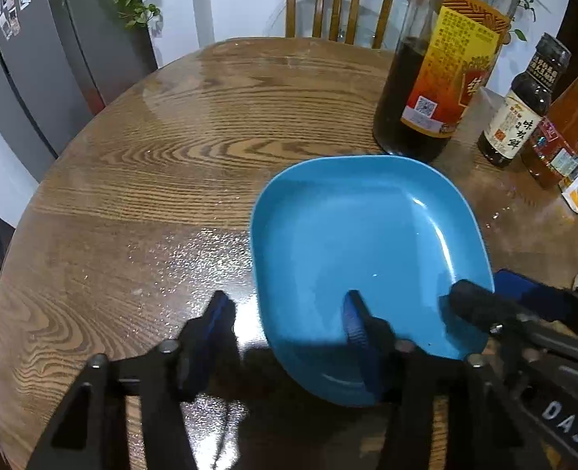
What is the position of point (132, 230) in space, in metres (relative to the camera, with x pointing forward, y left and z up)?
(0.146, 0.103, 0.003)

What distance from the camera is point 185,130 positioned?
191 mm

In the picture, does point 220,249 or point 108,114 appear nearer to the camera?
point 220,249

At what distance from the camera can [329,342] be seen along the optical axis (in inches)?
4.56

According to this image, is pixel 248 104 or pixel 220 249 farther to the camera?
pixel 248 104

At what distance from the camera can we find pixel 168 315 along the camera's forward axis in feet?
0.41

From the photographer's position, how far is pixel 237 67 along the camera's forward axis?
9.80 inches

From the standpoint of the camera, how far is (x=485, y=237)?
0.507 ft

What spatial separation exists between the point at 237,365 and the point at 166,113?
0.22m

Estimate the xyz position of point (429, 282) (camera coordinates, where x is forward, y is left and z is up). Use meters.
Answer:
(0.131, -0.082, -0.028)

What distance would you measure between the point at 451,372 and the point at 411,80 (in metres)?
0.15

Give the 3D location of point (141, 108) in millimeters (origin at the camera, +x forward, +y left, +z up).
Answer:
(211, 155, 133)

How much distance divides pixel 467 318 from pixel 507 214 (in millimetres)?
143

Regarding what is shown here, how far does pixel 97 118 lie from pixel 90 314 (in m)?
0.23

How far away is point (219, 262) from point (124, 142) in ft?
0.51

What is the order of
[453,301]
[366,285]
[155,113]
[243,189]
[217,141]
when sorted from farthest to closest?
1. [155,113]
2. [217,141]
3. [243,189]
4. [366,285]
5. [453,301]

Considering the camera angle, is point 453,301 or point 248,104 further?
point 248,104

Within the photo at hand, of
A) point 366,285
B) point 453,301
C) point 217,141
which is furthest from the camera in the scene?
point 217,141

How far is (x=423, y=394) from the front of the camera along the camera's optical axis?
0.05 m

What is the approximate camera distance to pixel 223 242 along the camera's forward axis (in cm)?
14.5

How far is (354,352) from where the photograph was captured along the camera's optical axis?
0.11 meters

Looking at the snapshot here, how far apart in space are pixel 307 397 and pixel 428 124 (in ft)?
0.58

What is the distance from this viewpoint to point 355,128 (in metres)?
0.20
